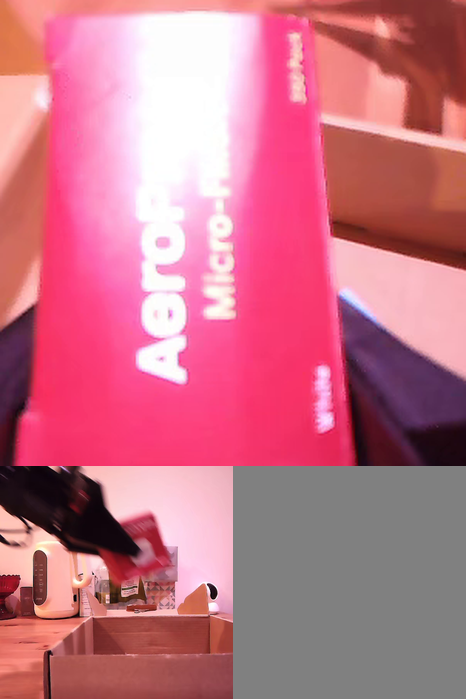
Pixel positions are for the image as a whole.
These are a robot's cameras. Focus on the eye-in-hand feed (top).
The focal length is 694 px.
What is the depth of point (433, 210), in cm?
29.5
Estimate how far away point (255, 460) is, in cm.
7.5
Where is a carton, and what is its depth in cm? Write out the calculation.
Location: (185, 247)
Opposite edges: (43, 252), (327, 246)
Span in the image = √((327 - 43)² + (252 - 246)²) = 284 px
Physical span ≈ 3.4 cm
Distance = focal length · physical span / span in the image = 694 · 3.4 / 284 = 8.3 cm
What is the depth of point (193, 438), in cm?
7.5
